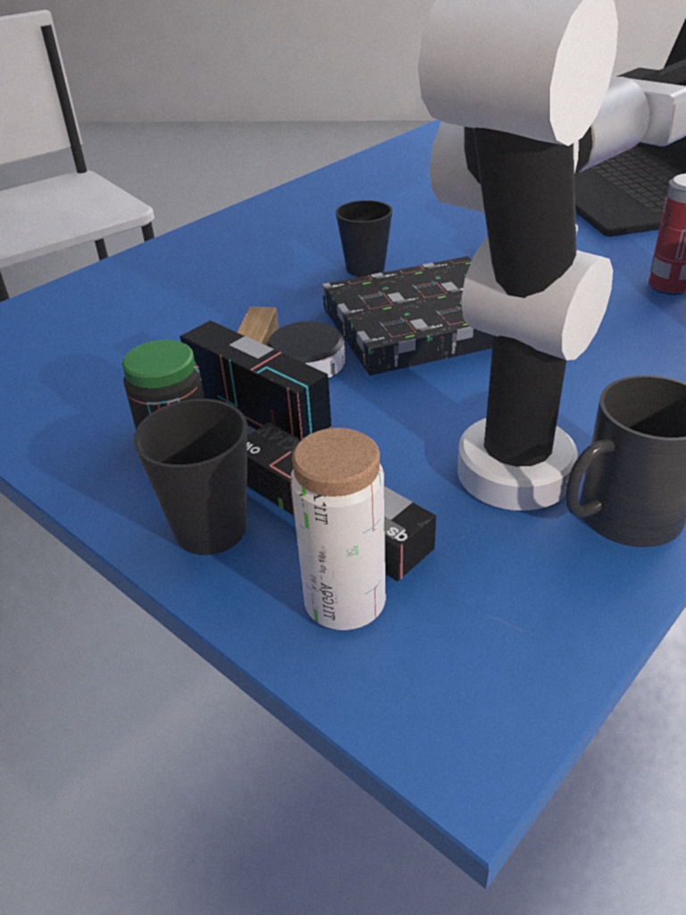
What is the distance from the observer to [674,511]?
629 mm

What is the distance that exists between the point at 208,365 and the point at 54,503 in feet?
0.64

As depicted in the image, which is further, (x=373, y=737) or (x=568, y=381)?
(x=568, y=381)

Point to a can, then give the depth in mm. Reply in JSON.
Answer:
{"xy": [311, 345], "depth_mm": 855}

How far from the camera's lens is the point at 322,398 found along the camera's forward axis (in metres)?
0.73

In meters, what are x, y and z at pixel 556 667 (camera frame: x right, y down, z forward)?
(0.152, 0.150, 0.563)

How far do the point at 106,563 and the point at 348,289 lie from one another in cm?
46.0

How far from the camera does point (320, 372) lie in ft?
2.38

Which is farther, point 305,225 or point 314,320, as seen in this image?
point 305,225

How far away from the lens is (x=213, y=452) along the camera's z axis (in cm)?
67.9

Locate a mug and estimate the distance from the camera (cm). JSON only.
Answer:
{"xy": [634, 464], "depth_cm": 60.3}

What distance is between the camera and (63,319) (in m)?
1.00

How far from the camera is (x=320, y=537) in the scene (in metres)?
0.53

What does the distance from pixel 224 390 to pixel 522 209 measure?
0.37 m

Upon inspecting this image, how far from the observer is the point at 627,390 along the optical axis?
2.141ft

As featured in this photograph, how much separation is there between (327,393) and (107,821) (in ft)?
2.82

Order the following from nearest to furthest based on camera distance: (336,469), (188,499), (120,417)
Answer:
(336,469)
(188,499)
(120,417)

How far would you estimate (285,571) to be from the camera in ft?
2.12

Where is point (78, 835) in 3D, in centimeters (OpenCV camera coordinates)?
(-40.3, 57.5, 120.3)
